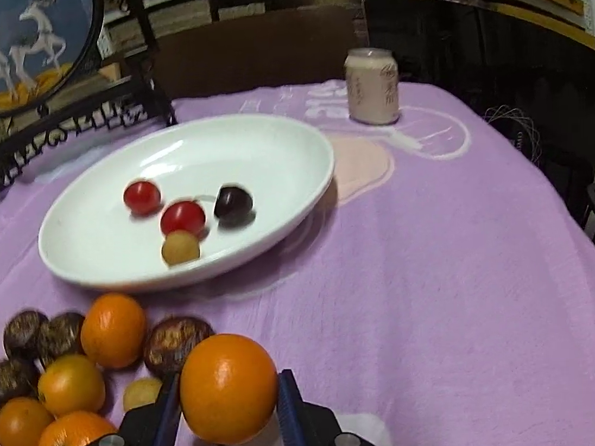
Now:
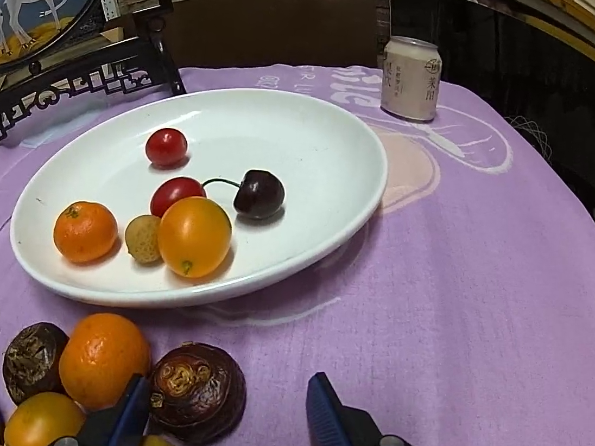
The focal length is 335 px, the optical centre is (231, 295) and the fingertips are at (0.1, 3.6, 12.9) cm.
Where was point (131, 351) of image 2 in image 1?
[131, 319]
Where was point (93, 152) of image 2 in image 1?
[101, 183]
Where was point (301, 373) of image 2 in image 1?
[264, 331]
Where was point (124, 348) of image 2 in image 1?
[126, 315]
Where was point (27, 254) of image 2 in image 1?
[54, 262]
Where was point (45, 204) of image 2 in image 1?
[65, 226]
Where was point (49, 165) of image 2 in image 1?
[63, 196]
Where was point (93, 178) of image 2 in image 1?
[100, 206]
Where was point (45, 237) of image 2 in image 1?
[68, 251]
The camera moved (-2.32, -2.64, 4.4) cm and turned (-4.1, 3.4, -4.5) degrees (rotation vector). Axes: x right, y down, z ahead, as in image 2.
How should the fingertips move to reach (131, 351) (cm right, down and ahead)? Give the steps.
In image 1: (131, 319)
Lens distortion: small
Without the rotation = (131, 319) rotated by (4.1, -3.4, 4.5) degrees = (108, 286)
Disparity in y = 286 - 351 = -65 px
Pixels from centre = 286 - 295 = -9 px
Depth = (focal length · move down - pixels from centre · move ahead) / disparity = (335 · (-2.64) - (-9) · 4.4) / (-65) = (-884.4 - (-39.6)) / (-65) = -844.8 / (-65) = 13.0 cm
Right of the camera ≈ -4.1 cm
Down from the camera ≈ 2.3 cm
From the fingertips = (right, down, depth) - fingertips = (-4.1, 2.3, 13.0) - (0.1, 3.6, 12.9) = (-4.2, -1.3, 0.1) cm
Between the fingers? maybe
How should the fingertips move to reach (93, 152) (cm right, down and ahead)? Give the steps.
In image 1: (101, 183)
Lens distortion: too large to triangulate
Estimated depth ≈ 26.1 cm
Right of the camera ≈ -12.3 cm
Down from the camera ≈ -12.8 cm
From the fingertips = (right, down, depth) - fingertips = (-12.3, -12.8, 26.1) - (0.1, 3.6, 12.9) = (-12.4, -16.4, 13.2) cm
Between the fingers? no
